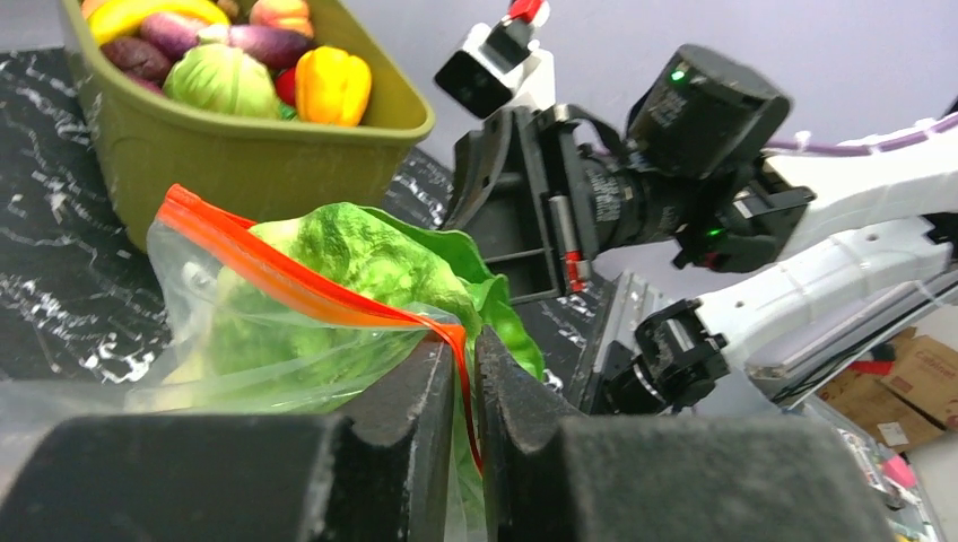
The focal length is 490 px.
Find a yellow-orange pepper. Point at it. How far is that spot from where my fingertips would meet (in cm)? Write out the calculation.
Where the fingertips would meet: at (463, 337), depth: about 14.9 cm
Yellow-orange pepper: at (333, 76), depth: about 50.0 cm
Forward = object depth - fingertip depth = 50.0 - 14.9 = 35.1 cm
Right of the fingertips: about -13.8 cm
Down from the fingertips: about -22.4 cm
Total distance = sqrt(forward^2 + right^2 + down^2) = sqrt(35.1^2 + (-13.8)^2 + (-22.4)^2) = 43.9 cm
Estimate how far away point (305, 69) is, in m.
0.505
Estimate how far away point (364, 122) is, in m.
0.554
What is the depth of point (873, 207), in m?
0.342
